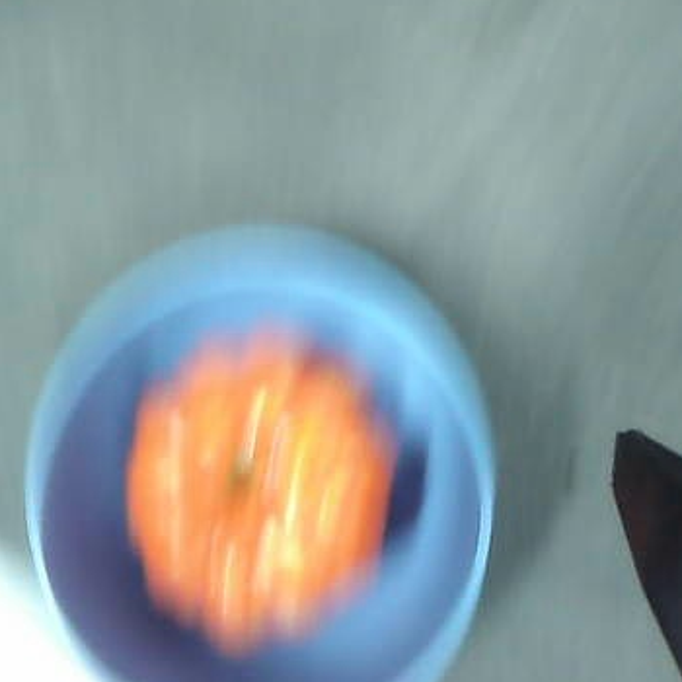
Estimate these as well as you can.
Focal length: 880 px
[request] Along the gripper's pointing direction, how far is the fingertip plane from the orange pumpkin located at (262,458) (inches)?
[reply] Looks like 4.4 inches.
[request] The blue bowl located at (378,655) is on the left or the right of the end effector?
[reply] Going by the photo, right.
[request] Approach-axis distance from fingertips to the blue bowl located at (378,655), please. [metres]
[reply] Approximately 0.098 metres.
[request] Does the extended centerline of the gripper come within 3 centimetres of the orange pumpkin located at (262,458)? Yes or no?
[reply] No.
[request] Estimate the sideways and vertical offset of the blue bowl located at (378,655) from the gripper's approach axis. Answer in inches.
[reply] Move 1.0 inches to the right and 5.3 inches down.
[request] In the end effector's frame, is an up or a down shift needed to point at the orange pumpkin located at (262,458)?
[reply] It's down in the gripper's frame.
